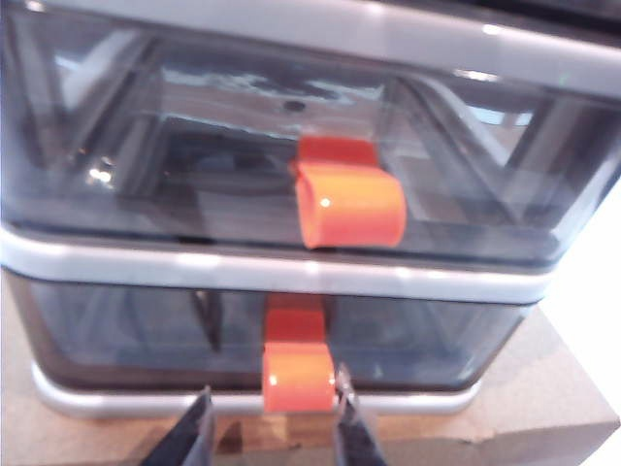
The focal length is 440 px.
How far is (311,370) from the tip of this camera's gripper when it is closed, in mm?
12

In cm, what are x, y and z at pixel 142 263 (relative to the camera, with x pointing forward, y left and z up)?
(9.3, 3.7, -0.6)

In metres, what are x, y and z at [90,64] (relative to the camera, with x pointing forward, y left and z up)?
(0.072, 0.037, 0.028)

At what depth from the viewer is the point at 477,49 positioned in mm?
77

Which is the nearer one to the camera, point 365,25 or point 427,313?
point 365,25

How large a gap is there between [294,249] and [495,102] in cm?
5.1

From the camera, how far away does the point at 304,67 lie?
0.251 ft

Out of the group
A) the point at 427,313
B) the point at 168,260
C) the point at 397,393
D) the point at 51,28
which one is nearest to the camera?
the point at 51,28

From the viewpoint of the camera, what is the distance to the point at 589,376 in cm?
16.6

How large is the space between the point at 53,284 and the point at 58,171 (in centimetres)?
2.7

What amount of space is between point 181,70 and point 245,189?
0.025 meters

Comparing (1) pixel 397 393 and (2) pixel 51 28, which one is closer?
(2) pixel 51 28

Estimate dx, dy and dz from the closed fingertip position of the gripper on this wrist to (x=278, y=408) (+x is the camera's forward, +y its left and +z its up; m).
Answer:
(0.005, 0.000, -0.001)

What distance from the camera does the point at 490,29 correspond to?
0.247 feet

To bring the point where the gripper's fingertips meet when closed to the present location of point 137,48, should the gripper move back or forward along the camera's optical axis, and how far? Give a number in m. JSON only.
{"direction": "back", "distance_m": 0.024}

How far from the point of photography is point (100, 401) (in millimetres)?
118

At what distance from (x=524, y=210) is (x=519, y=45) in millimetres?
39

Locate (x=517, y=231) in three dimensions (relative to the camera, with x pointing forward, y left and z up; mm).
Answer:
(106, -48, 1)

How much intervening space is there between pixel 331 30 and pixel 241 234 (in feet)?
0.145

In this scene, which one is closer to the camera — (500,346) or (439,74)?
(439,74)

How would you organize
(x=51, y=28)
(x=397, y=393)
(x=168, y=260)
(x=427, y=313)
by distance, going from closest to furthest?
(x=51, y=28), (x=168, y=260), (x=427, y=313), (x=397, y=393)

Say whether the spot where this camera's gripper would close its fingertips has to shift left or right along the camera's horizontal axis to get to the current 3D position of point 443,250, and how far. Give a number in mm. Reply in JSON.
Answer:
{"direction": "right", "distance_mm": 40}

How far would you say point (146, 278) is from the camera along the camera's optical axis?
96 mm

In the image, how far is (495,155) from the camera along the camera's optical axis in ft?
0.305

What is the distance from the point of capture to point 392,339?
0.122 metres

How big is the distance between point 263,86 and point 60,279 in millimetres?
59

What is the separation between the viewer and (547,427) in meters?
0.145
